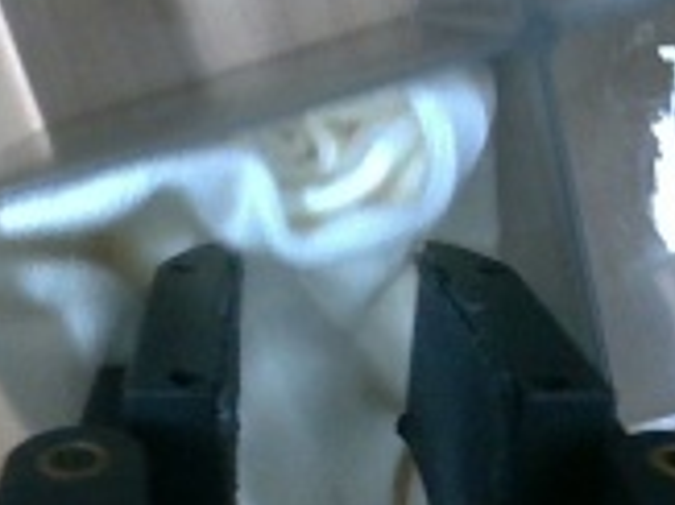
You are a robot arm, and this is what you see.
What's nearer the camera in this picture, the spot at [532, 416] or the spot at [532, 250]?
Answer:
the spot at [532, 416]
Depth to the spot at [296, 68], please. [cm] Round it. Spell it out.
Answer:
twelve centimetres
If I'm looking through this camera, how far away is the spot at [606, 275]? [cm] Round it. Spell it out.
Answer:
fourteen centimetres
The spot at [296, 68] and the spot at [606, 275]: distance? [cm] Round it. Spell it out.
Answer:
six centimetres
